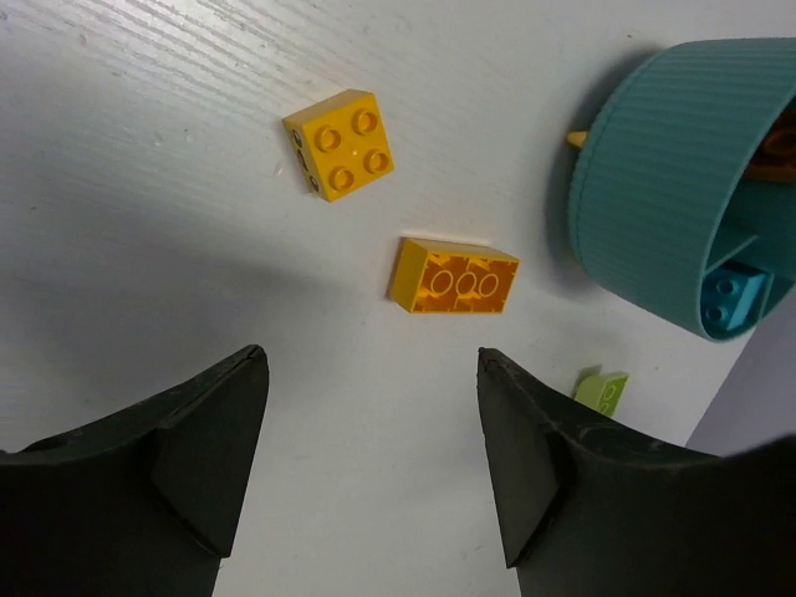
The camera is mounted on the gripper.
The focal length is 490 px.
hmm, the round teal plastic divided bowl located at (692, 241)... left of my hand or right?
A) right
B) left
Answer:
A
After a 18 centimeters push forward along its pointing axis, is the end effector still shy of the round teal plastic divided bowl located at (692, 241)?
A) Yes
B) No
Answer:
B
